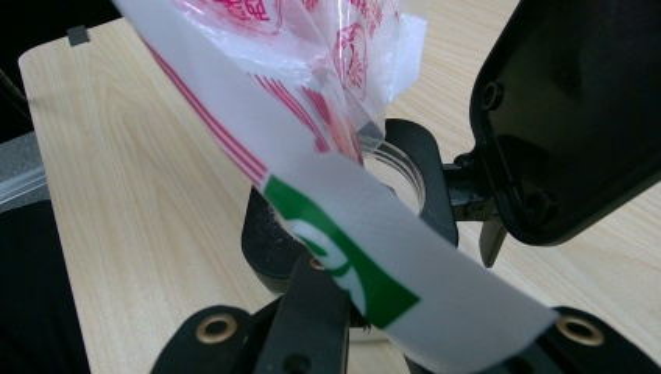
1. Report the depth value at the jar at (398, 167).
Around 0.14 meters
2. Report the depth value at the spot at (198, 226).
Around 0.22 meters
3. Report the depth value at the spot at (295, 320).
Around 0.06 meters
4. Report the depth value at the spot at (153, 296).
Around 0.19 meters
5. Report the depth value at the spot at (106, 159).
Around 0.27 meters
6. Report the depth value at the spot at (223, 184).
Around 0.24 meters
7. Compute the depth of the spot at (80, 83) in camera coordinates.
Around 0.34 meters
